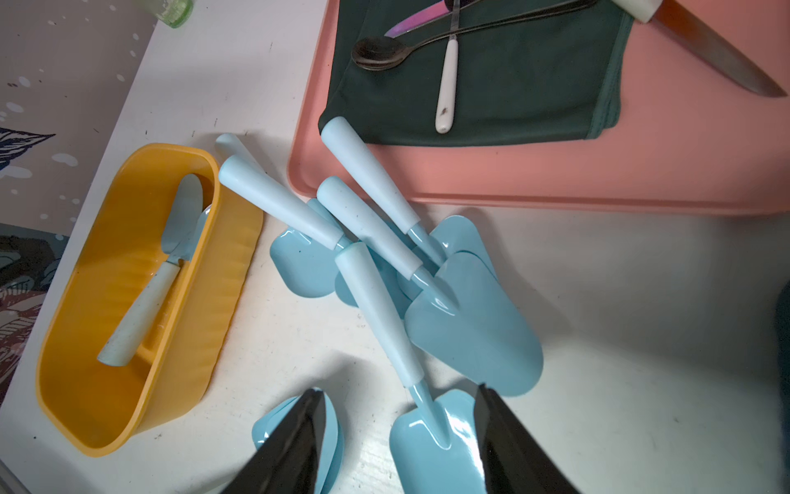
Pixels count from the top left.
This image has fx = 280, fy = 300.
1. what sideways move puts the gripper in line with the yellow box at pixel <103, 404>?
Looks like 276 millimetres to the left.
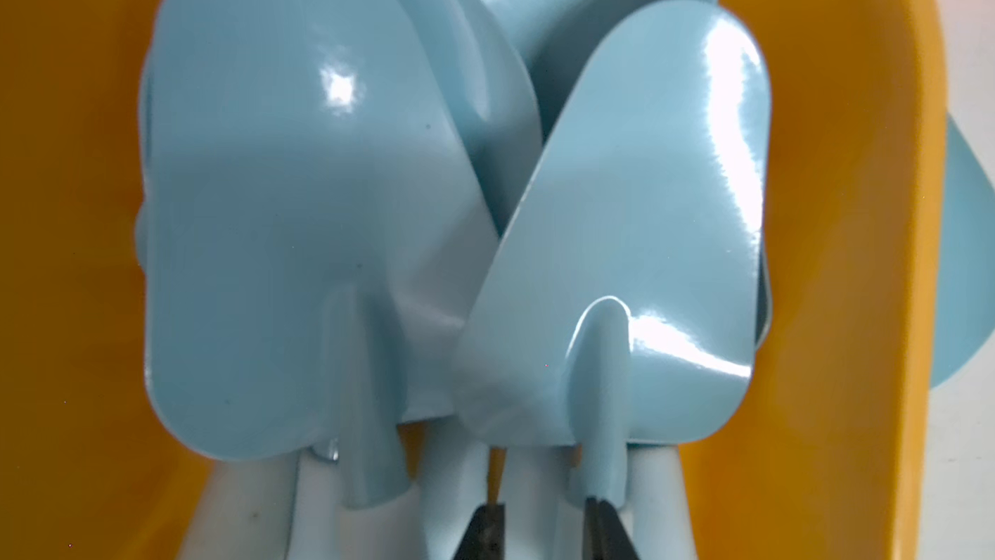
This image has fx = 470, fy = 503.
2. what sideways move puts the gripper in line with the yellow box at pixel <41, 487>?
Looks like 93 millimetres to the left.
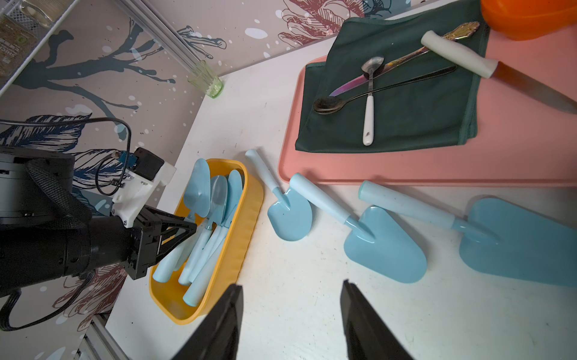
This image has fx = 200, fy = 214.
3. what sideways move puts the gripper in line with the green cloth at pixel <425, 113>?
Looks like 187 millimetres to the right.
